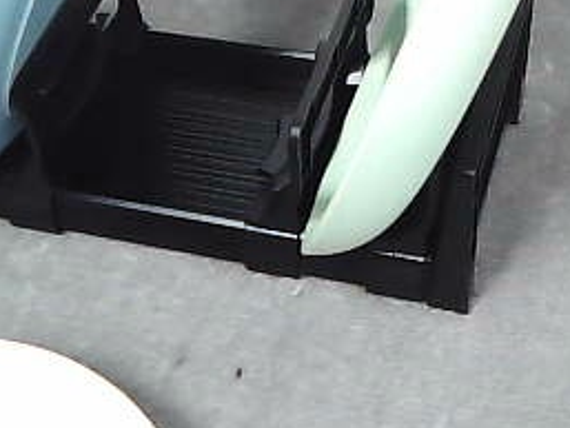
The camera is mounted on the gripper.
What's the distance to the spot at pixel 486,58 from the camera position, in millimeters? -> 288 mm
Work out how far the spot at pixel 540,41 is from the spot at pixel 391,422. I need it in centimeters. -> 21.5 cm
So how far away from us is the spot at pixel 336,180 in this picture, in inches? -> 12.3 in
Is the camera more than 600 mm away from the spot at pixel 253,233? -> no
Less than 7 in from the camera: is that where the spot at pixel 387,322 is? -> no
